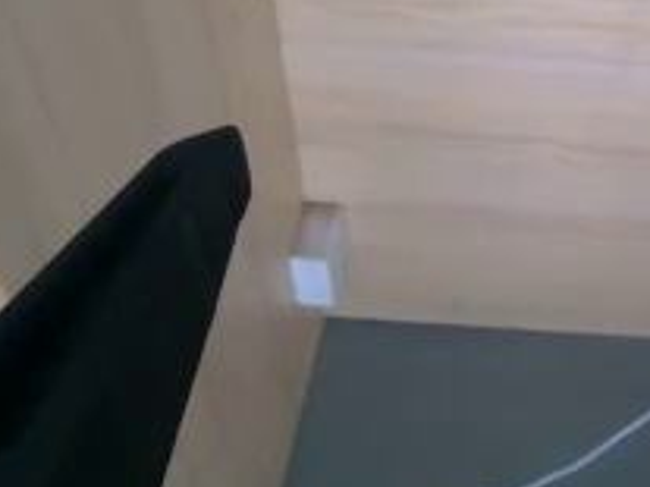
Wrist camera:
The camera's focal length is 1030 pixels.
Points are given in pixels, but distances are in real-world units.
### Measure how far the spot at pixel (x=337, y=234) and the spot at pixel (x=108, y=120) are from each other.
About 21.5 inches, straight-line.

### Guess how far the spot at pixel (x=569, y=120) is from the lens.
41.0 inches.

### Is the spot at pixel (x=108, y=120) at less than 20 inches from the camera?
No.

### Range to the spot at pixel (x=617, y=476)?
Estimated at 46.0 inches.

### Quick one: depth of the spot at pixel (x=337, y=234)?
The camera is 46.2 inches from the spot at pixel (x=337, y=234).

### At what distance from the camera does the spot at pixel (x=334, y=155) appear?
44.6 inches from the camera.

